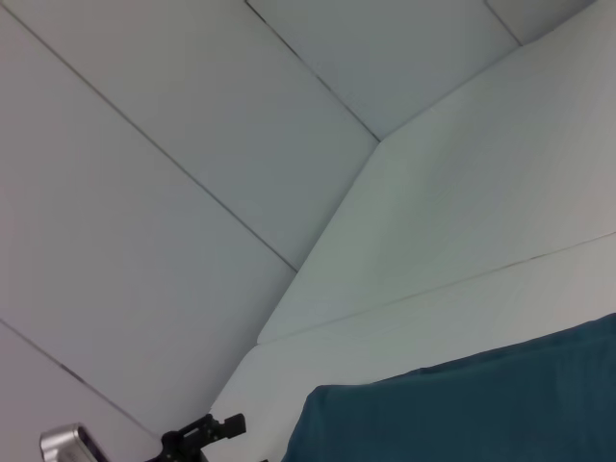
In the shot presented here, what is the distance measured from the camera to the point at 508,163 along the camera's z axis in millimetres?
743

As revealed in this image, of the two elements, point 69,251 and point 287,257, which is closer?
point 69,251

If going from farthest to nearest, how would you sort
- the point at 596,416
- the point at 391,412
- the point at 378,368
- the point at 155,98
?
the point at 155,98 > the point at 378,368 > the point at 391,412 > the point at 596,416

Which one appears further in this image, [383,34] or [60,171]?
[383,34]

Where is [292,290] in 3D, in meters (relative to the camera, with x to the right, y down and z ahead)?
(-0.040, 0.104, 1.075)

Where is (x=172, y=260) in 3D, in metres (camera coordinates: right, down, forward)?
(-0.254, 0.048, 1.055)

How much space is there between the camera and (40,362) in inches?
36.06

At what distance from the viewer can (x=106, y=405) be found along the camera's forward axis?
3.114 ft

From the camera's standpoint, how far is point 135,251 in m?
1.02

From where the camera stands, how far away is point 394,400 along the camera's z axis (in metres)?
0.54

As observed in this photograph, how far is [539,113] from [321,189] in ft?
1.82

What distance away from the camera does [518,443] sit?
0.40m

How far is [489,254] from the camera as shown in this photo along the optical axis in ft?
2.02

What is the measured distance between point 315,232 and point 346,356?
1.774ft

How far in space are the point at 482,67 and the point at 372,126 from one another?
0.31 m

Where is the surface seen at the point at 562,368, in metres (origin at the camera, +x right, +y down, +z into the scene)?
(0.177, 0.095, 0.418)

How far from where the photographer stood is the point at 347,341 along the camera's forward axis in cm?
73.4

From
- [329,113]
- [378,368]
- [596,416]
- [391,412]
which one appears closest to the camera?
[596,416]

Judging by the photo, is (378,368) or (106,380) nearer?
(378,368)

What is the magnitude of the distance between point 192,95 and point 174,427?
61.6cm

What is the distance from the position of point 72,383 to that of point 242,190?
46.2cm

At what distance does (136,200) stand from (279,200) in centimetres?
29.0

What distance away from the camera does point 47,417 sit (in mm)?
905
